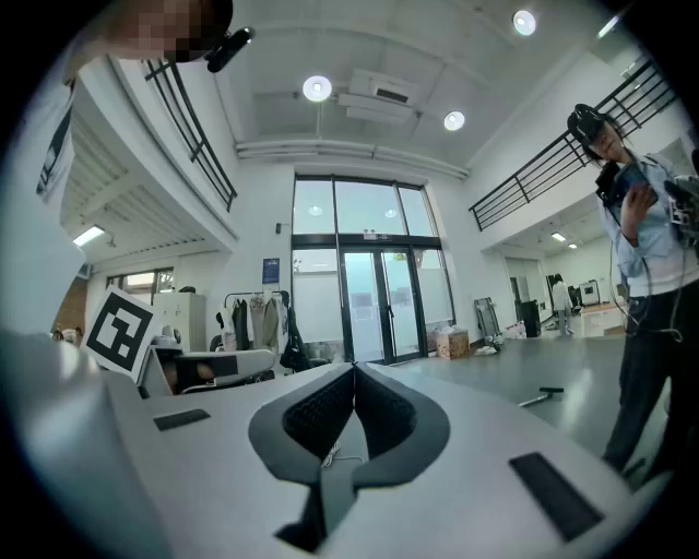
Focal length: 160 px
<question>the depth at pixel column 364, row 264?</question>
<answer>I'd estimate 3.35 m.</answer>
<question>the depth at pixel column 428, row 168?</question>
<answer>I'd estimate 3.88 m.</answer>
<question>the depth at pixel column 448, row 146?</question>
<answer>I'd estimate 3.93 m.</answer>
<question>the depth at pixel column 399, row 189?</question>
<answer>I'd estimate 4.10 m.</answer>
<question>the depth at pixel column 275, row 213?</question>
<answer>I'd estimate 2.94 m.</answer>
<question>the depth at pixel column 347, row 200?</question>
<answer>I'd estimate 3.67 m.</answer>
